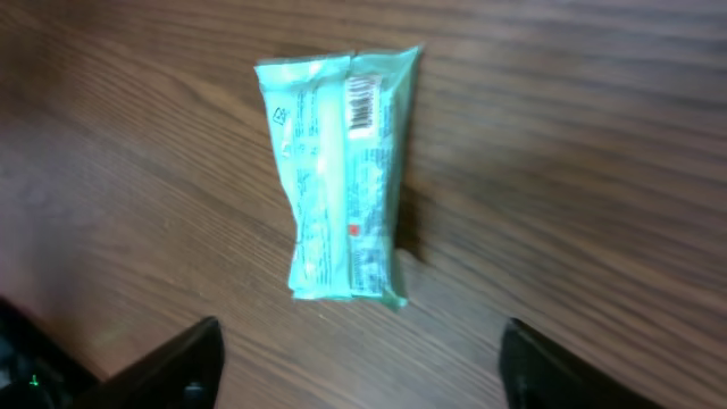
Distance from the claw tips to the teal packet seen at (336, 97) is estimated at 4 in.
